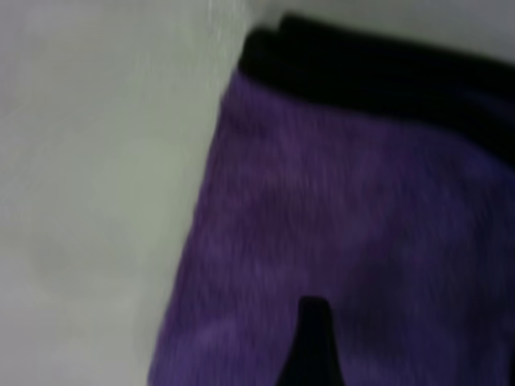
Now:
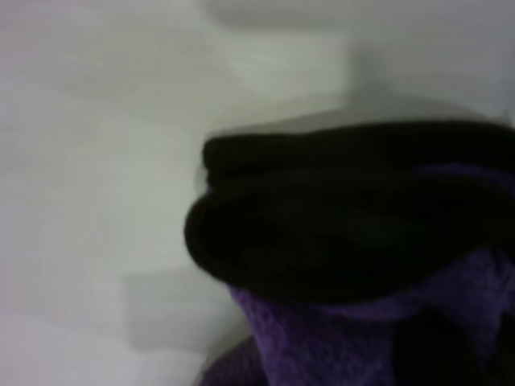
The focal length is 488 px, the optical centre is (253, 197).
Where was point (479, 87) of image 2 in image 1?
out of view
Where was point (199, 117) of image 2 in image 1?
out of view
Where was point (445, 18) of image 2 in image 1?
out of view
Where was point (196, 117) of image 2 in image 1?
out of view
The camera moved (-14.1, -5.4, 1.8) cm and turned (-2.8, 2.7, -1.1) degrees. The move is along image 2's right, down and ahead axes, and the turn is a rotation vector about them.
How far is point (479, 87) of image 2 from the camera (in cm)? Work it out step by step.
In image 1: out of view, so can't triangulate
Depth by eye ≈ 10.6 cm
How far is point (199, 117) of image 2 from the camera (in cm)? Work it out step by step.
In image 1: out of view, so can't triangulate
Depth by eye ≈ 10.9 cm
